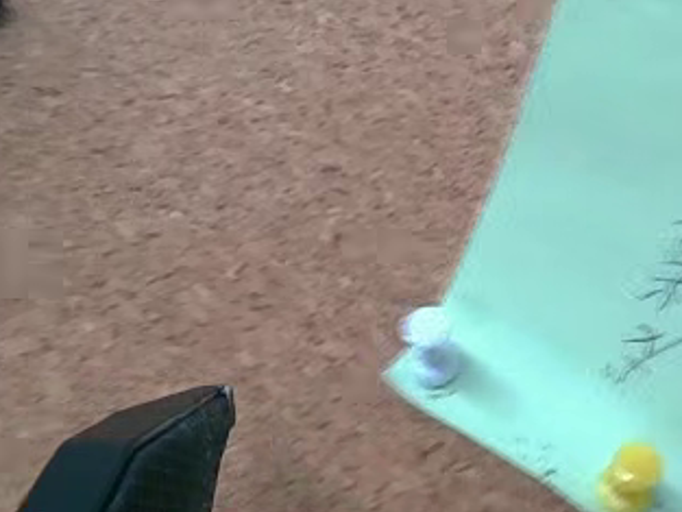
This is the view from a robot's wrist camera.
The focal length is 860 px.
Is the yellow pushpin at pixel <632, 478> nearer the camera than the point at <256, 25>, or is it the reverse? yellow pushpin at pixel <632, 478>
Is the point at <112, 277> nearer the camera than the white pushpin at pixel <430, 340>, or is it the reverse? white pushpin at pixel <430, 340>
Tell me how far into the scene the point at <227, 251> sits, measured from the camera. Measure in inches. 5.8
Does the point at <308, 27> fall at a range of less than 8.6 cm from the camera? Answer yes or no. No.
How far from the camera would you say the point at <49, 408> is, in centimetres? 13.4
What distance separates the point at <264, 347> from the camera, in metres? 0.137
